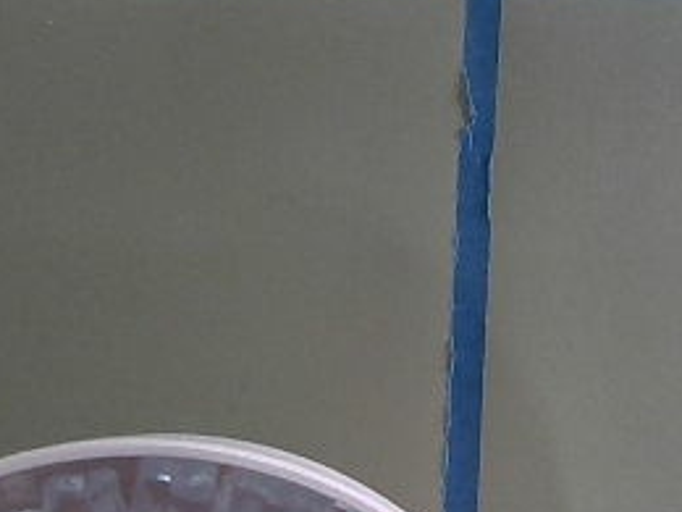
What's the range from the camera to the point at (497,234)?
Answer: 34.8cm
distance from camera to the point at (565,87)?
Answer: 34.3cm
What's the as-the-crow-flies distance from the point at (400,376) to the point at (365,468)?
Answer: 2.8cm
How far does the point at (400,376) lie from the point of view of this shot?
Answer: 35.3cm
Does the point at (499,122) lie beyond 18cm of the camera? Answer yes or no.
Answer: yes
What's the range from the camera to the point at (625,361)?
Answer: 34.9cm
